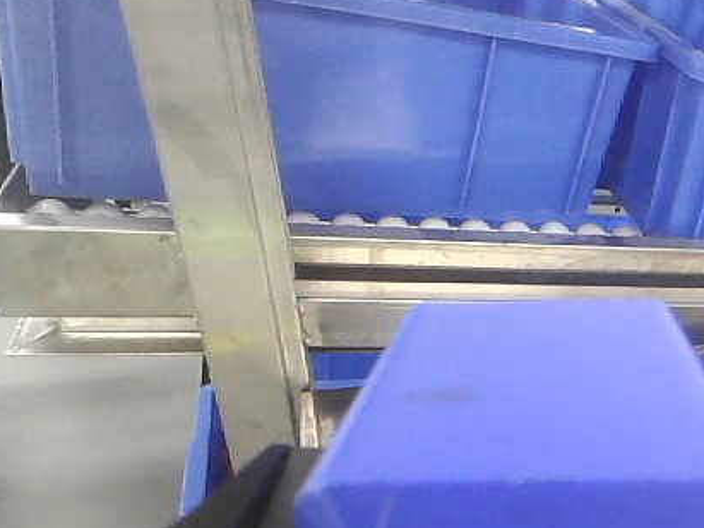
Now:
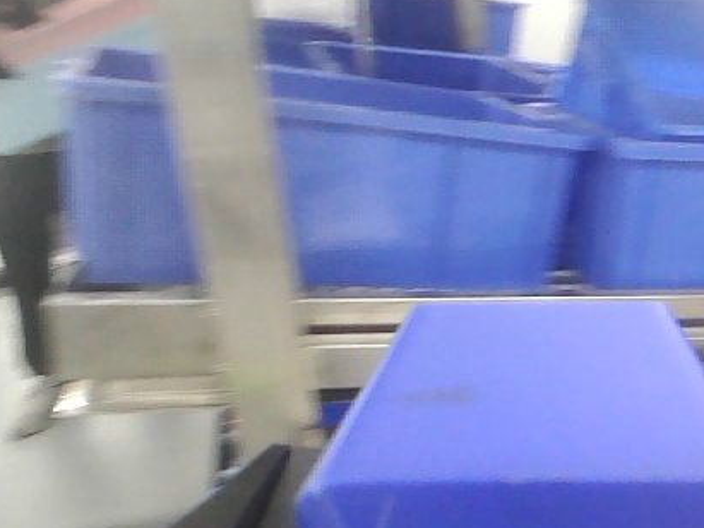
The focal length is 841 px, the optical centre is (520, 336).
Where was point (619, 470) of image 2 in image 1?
moved
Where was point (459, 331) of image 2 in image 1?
moved
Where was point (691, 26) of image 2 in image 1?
out of view
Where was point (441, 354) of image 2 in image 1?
moved
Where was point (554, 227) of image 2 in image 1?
[600, 152]
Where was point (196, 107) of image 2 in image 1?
out of view
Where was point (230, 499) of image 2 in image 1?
on the gripper
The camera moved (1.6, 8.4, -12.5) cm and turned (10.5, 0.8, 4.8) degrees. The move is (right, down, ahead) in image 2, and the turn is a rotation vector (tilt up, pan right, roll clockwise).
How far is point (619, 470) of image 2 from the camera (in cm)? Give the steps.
In image 1: it moved, so can't triangulate
Depth by eye ≈ 7.7 cm
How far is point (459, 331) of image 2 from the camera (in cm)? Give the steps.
In image 1: it moved, so can't triangulate
Depth by eye ≈ 12.0 cm
